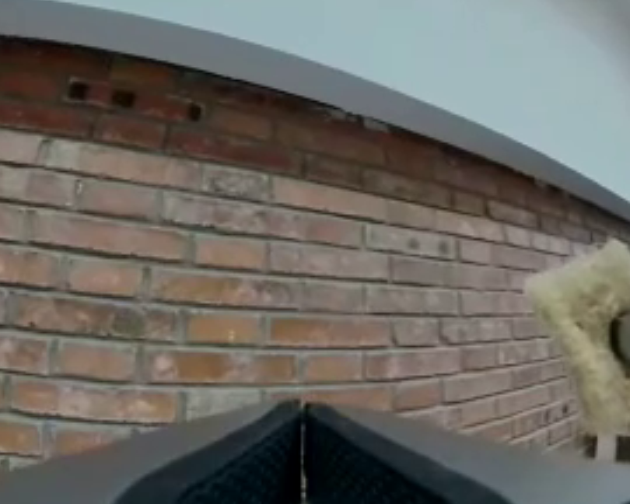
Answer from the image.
Checking: how far is the sponge @ (x=603, y=332) from my camera right now?
13.2 cm.
Which is at a greater distance from the camera, pixel (x=598, y=89) or pixel (x=204, y=99)?
Pixel (x=598, y=89).
Along the viewing direction, how far away is pixel (x=544, y=299)?
14.6 cm.
Tell me the distance between the camera and pixel (x=516, y=262).
85.3 cm.
